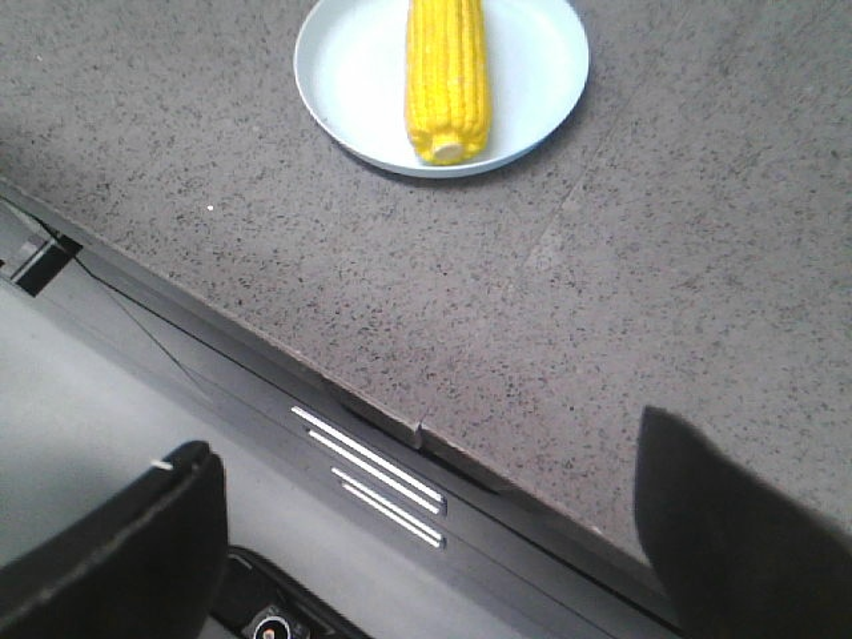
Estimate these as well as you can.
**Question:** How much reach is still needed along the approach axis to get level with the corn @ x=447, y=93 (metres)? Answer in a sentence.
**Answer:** The forward offset of the corn @ x=447, y=93 from the gripper's fingertips along the approach axis is 0.28 metres.

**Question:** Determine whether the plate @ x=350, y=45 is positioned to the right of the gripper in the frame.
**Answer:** No

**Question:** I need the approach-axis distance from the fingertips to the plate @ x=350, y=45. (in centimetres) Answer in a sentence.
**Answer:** Along the gripper's pointing direction, the plate @ x=350, y=45 lies ahead of the fingertips by 38 centimetres.

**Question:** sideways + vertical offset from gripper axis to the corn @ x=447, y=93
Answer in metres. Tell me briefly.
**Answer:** Go 0.01 metres to the right and 0.05 metres up.

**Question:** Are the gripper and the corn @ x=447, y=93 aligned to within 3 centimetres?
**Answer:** No

